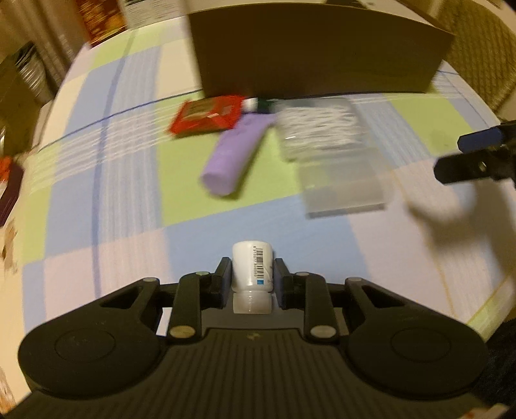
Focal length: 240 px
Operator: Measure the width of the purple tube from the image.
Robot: 3.0 cm.
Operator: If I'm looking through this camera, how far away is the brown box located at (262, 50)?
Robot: 18.5 cm.
